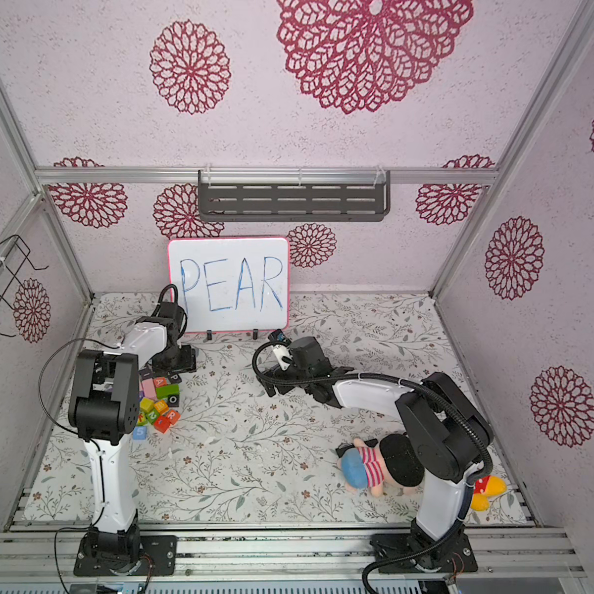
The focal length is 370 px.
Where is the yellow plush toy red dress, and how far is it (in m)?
(486, 487), 0.794 m
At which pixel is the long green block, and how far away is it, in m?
(163, 392), 0.995 m
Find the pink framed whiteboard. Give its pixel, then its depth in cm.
(224, 285), 107.0 cm
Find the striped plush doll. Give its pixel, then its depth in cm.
(387, 465), 80.6 cm
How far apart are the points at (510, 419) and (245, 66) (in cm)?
105.7
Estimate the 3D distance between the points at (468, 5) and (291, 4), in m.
0.342
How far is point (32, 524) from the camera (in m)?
0.820
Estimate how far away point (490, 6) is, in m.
0.710
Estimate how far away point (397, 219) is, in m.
1.080
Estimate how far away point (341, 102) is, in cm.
83.4
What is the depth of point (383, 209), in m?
0.944
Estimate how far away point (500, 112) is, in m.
0.856
